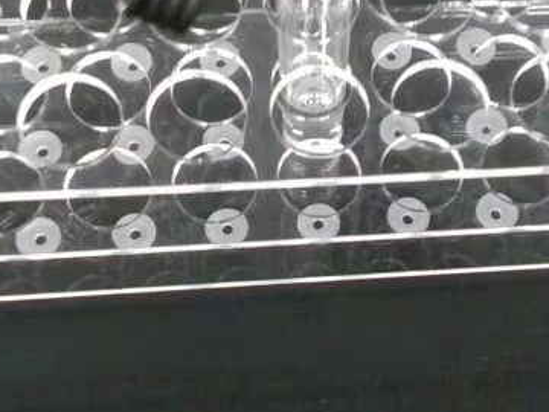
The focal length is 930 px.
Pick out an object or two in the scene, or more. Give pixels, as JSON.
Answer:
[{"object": "clear test tube", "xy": [308, 46]}]

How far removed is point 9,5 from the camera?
0.206 meters

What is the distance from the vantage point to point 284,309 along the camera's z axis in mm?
242

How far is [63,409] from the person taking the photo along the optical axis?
0.768ft

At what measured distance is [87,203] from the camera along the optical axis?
0.247 metres

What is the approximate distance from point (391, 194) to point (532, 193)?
0.125ft

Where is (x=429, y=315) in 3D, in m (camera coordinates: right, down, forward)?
(0.040, 0.029, 0.240)

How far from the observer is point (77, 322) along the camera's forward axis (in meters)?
0.242

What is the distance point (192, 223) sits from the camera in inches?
9.63

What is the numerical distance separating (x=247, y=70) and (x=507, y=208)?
83 millimetres

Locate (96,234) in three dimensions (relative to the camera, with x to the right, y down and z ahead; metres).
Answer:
(-0.046, 0.007, 0.245)

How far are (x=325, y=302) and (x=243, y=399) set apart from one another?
0.107 feet

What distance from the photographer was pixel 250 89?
0.207 metres

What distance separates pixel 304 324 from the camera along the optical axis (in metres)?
0.240
